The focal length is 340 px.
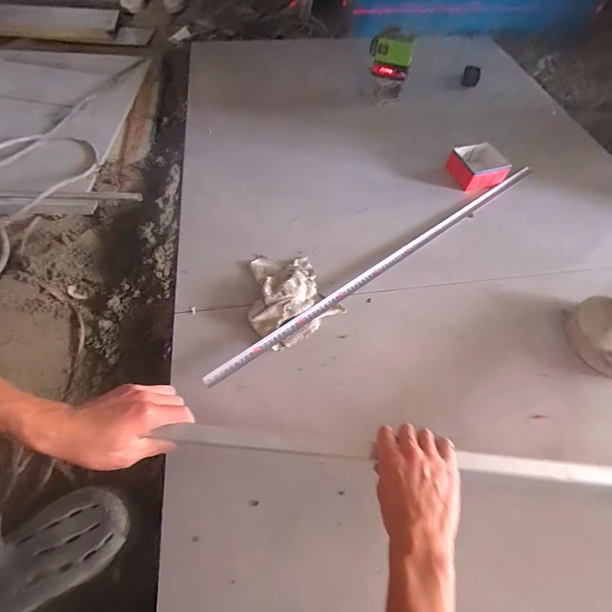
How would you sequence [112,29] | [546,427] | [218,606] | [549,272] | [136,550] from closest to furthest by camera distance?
[218,606] → [136,550] → [546,427] → [549,272] → [112,29]

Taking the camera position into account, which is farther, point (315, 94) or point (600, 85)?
point (600, 85)

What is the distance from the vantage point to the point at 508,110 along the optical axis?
3.520 feet

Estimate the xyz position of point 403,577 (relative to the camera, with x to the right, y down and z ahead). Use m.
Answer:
(0.085, 0.238, 0.298)

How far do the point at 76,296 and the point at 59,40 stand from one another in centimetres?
134.8

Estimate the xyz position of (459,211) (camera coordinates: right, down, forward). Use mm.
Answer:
(367, -225, 814)

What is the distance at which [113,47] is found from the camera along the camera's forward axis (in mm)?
1287

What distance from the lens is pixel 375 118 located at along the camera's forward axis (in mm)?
1023

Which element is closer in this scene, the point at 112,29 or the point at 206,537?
the point at 206,537

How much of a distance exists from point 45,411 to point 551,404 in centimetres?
71.6

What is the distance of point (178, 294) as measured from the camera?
2.206ft

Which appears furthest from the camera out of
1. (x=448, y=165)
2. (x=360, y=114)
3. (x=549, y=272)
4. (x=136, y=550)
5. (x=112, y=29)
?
(x=112, y=29)

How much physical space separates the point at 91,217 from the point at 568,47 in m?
1.95

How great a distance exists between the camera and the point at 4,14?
138.5cm

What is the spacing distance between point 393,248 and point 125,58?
130.4cm

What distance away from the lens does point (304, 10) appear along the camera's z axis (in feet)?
4.71

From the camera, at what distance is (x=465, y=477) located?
1.790ft

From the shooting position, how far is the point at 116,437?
36.7 cm

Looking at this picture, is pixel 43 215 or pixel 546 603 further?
pixel 43 215

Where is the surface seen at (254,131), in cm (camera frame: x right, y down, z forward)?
(-16.4, -55.8, 109.0)

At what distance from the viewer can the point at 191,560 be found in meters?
0.45

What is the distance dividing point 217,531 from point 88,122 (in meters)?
1.15

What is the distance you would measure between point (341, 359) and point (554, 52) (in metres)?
1.66
